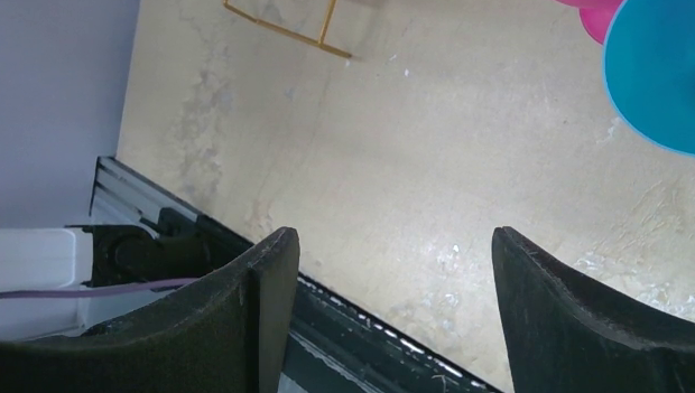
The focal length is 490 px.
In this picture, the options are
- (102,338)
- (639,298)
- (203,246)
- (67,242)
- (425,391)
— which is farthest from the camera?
(203,246)

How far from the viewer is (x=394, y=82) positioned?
0.45 m

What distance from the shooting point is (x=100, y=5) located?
2.348 feet

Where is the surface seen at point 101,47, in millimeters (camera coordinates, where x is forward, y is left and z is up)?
(737, 354, 217)

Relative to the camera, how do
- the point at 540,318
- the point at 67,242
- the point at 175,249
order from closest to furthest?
the point at 540,318 < the point at 67,242 < the point at 175,249

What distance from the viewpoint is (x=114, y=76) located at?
0.77 metres

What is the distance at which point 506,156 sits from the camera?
0.38 m

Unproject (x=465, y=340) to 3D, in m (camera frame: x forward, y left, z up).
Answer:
(0.414, -0.102, -0.125)

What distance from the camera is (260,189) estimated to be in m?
0.57

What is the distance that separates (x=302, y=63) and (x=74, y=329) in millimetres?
644

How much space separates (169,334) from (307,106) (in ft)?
1.52

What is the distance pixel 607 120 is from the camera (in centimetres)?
33.4

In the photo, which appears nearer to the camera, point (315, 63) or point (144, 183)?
point (315, 63)

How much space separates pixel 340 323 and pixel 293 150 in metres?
0.19

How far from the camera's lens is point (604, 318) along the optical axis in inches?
2.94

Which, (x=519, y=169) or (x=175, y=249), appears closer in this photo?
(x=519, y=169)

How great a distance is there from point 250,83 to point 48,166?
1.222 feet

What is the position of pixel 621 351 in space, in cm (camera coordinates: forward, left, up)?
(6.0, -3.6, -2.0)

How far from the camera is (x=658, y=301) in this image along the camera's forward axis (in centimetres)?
31.7

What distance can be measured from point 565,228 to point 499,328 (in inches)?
3.97

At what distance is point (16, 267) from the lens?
1.515 ft

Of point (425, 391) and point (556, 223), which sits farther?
point (425, 391)

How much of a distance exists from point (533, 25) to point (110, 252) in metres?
0.45
